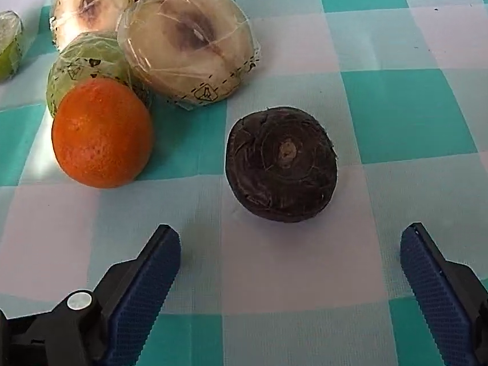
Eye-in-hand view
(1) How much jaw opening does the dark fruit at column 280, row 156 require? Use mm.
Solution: roughly 39 mm
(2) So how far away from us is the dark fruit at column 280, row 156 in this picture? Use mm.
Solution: roughly 120 mm
